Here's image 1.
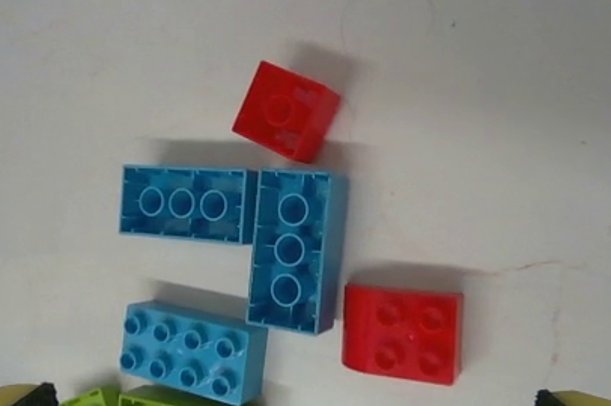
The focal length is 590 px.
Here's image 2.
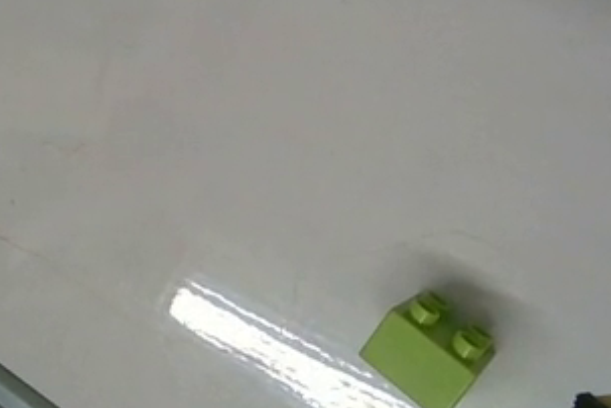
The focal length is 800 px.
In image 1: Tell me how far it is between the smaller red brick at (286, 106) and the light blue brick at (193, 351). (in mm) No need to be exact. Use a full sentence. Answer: The estimated distance from the light blue brick at (193, 351) to the smaller red brick at (286, 106) is 111 millimeters.
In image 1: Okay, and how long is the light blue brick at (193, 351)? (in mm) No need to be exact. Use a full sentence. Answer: The estimated length of the light blue brick at (193, 351) is 66 millimeters.
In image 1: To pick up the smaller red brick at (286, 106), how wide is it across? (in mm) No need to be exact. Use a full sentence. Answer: To grasp the smaller red brick at (286, 106), the gripper must open about 38 millimeters.
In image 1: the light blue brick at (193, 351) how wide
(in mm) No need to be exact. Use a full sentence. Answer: The estimated width of the light blue brick at (193, 351) is 34 millimeters.
